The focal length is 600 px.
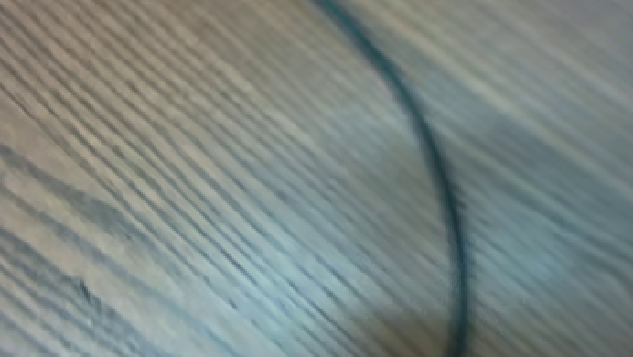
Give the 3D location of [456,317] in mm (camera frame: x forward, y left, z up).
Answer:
(162, -39, -39)

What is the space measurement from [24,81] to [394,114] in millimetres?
117

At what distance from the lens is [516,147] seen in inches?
6.50

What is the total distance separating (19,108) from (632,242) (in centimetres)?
18.6

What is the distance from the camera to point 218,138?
0.178 m

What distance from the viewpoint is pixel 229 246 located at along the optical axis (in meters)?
0.174

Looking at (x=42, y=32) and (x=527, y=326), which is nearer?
(x=527, y=326)

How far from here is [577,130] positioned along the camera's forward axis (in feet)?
0.535

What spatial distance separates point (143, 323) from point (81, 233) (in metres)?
0.034

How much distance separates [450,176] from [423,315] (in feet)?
0.130

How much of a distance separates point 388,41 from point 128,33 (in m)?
0.080

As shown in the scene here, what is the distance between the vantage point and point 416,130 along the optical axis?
17.0cm

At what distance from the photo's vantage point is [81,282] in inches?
7.08

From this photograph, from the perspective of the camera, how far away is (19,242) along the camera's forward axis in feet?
0.605

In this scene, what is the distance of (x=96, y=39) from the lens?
188 mm

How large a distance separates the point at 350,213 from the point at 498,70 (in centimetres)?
5.8

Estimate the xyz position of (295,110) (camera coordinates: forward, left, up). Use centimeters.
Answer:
(17.6, 0.6, 2.0)

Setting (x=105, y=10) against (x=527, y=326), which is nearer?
(x=527, y=326)

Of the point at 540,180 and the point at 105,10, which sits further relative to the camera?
the point at 105,10

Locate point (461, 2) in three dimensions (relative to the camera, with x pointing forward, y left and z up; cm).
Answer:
(17.2, -4.2, 5.0)

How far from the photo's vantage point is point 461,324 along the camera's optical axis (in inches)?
6.38
